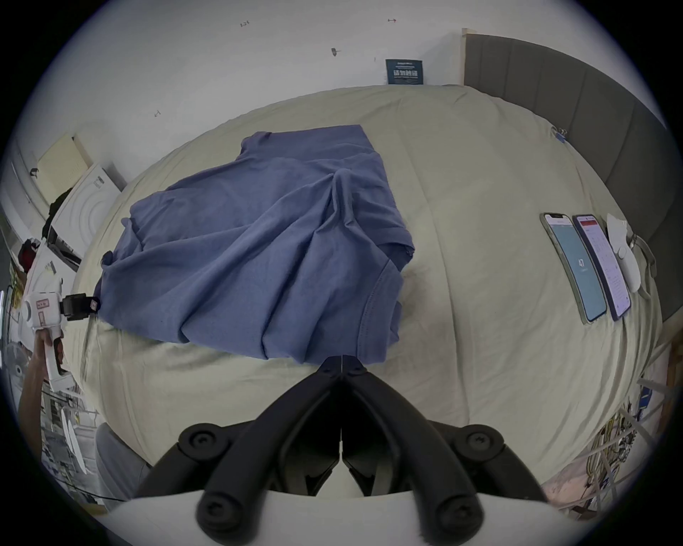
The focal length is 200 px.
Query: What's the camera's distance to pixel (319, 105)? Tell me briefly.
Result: Pixel (319, 105) lies at roughly 43.8 cm from the camera.
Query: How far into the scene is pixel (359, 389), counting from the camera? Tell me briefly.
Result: The depth of pixel (359, 389) is 7.5 cm.
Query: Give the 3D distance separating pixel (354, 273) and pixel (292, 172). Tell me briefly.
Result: distance from pixel (354, 273) to pixel (292, 172) is roughly 17.8 cm
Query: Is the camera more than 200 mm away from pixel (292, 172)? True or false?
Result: True
